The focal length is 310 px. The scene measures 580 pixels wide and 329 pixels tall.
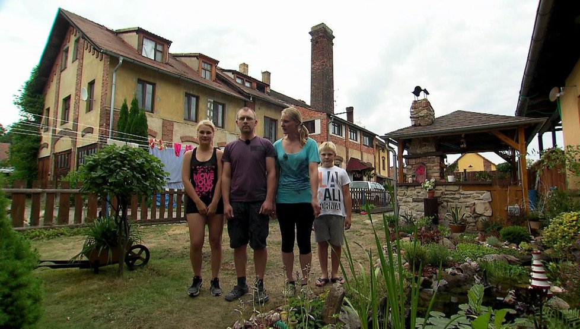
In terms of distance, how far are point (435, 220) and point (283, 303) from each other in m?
6.39

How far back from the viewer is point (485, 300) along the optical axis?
112 inches

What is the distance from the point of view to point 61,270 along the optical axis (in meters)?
3.56

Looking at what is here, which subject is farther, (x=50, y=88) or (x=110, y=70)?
(x=50, y=88)

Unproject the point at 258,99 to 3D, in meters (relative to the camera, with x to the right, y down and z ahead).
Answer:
(-1.95, -4.06, 19.64)

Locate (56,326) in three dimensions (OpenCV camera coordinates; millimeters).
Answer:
(-1597, 1106, 2150)

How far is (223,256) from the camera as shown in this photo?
455 centimetres

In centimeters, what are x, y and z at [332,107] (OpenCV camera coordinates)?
(340, -460, 2523)

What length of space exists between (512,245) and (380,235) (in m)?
2.47

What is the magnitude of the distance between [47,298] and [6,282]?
1943 millimetres

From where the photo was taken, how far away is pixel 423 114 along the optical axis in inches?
372

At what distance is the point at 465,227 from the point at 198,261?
657cm

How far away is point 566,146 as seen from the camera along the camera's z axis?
17.5 ft

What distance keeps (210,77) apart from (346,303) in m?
18.0

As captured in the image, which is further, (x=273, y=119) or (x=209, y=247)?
(x=273, y=119)

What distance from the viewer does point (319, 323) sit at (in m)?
2.03

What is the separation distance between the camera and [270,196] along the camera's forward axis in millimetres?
2801

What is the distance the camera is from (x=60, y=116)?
1589cm

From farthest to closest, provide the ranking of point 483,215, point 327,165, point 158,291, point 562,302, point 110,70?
point 110,70
point 483,215
point 327,165
point 158,291
point 562,302

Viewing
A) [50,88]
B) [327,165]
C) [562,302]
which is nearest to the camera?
[562,302]

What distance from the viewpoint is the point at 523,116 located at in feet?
28.1

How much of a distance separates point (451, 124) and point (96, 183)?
29.2 feet

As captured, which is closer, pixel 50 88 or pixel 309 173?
pixel 309 173
